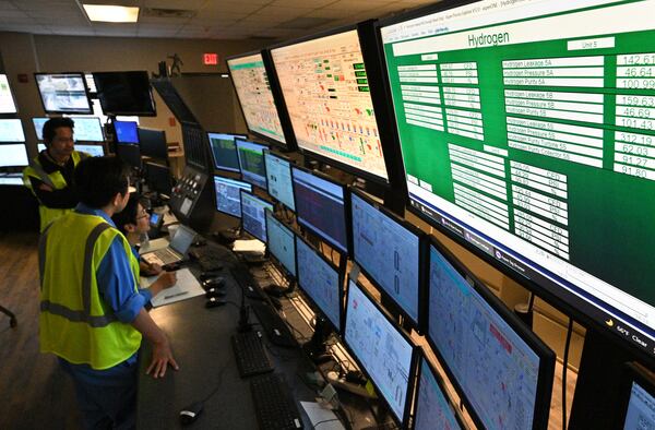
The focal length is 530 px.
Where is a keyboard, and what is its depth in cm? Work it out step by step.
Location: (250, 354)
Edge pixels: (240, 333), (259, 373)
Size in the image = sqrt((259 - 240)^2 + (373 - 333)^2) = 44 px
Physical size: about 19.4 cm
Distance = focal length * physical size / size in the image = 530 * 19.4 / 44 = 233.7 cm
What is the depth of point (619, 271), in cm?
107.0
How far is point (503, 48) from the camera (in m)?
1.18
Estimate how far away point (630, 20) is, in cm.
97.5
